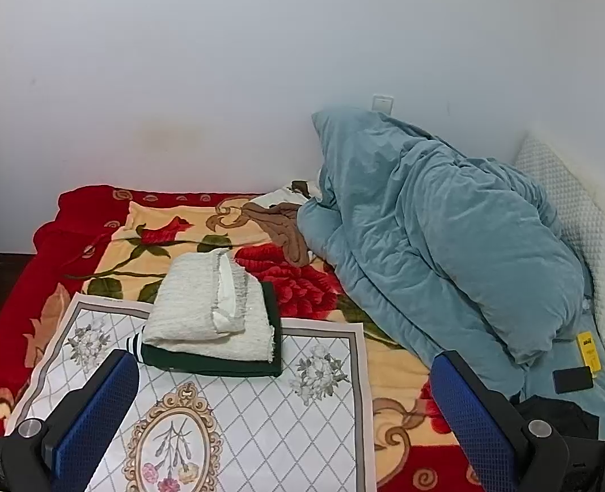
Input: Assess if the surface at (102, 155) is at a larger distance from the camera than the surface at (462, 253). Write 1 for yes and 0 for no.
Output: 1
Input: How far is the surface at (326, 50) from me, looking through this camera?
Output: 1064mm
Input: Camera distance of the surface at (354, 58)?
Output: 1090mm
Input: Assess if the surface at (196, 269) is at a larger distance from the camera than the surface at (300, 182). Write 1 for yes and 0 for no.
Output: 0
Input: Is the surface at (320, 143) less than 700mm out from the lens? Write 1 for yes and 0 for no.
Output: 0
